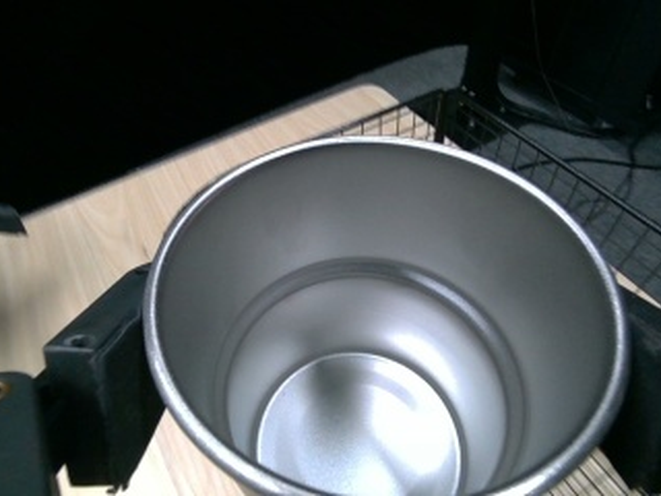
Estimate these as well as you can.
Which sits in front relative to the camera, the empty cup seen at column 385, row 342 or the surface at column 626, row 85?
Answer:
Closer: the empty cup seen at column 385, row 342
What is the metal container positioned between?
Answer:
The metal container is between the two black jaws of the gripper.
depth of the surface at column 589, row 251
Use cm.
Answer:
Depth: 7.0 centimeters.
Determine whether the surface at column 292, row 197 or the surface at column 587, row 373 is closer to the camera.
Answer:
The surface at column 587, row 373 is closer to the camera.
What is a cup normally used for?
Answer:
Holding drinks
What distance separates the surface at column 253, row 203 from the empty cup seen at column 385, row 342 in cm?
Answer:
It's about 4.9 centimeters.
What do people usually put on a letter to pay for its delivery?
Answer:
A postage stamp
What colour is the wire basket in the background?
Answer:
The wire basket is black.
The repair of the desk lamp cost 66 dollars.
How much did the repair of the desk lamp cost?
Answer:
The repair of the desk lamp cost 66 dollars.
